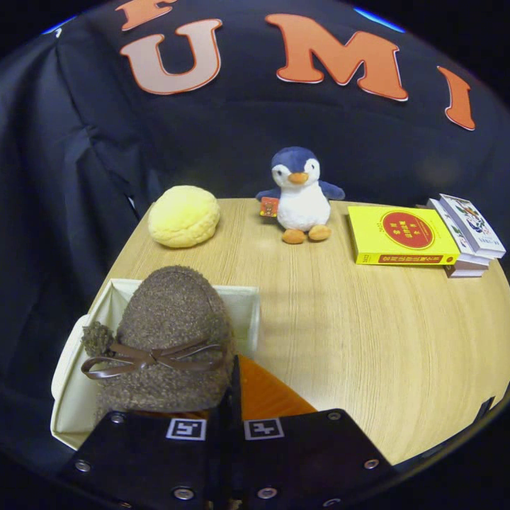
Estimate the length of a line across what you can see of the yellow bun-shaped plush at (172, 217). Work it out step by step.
Actual size: about 16.2 cm
Edge pixels: (147, 217), (219, 217)
Size in the image = 219 - 147 = 72 px
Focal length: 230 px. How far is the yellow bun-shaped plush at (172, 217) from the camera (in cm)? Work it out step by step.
Depth = focal length * actual size / size in the image = 230 * 16.2 / 72 = 51.8 cm
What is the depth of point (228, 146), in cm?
62.0
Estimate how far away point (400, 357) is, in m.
0.292
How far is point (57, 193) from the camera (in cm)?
60.5
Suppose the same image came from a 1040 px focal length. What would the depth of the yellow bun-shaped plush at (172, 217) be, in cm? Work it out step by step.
Depth = focal length * actual size / size in the image = 1040 * 16.2 / 72 = 234.0 cm
